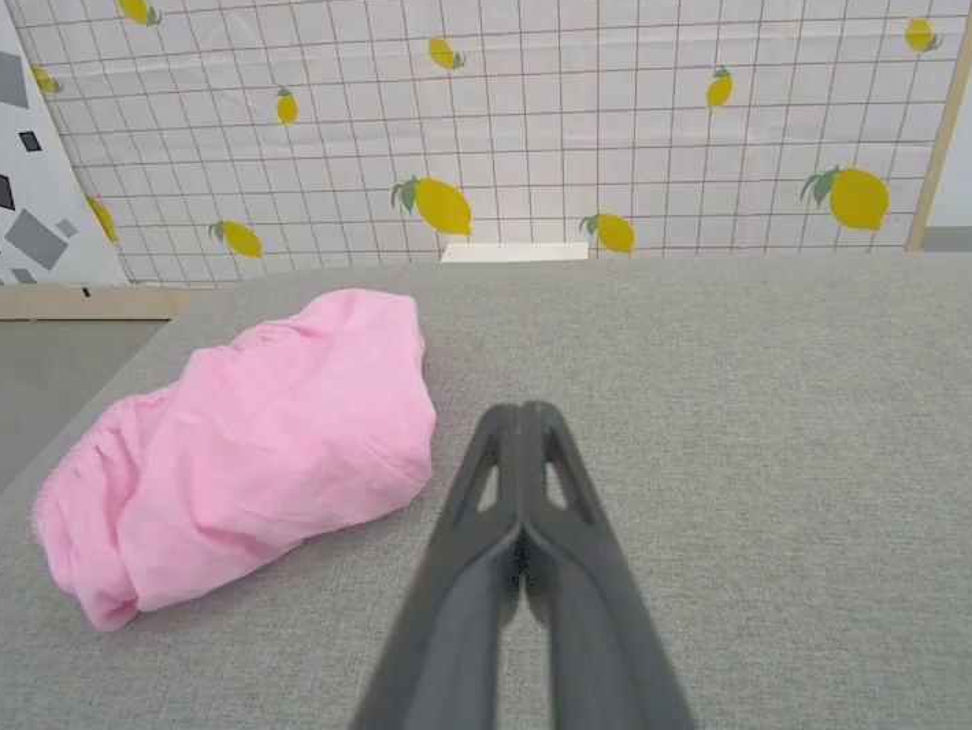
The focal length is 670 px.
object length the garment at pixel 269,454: 15.3 centimeters
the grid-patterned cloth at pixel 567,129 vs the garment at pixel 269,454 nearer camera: the garment
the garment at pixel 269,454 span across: 9.1 centimeters
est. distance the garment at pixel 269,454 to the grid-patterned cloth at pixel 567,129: 77.4 centimeters
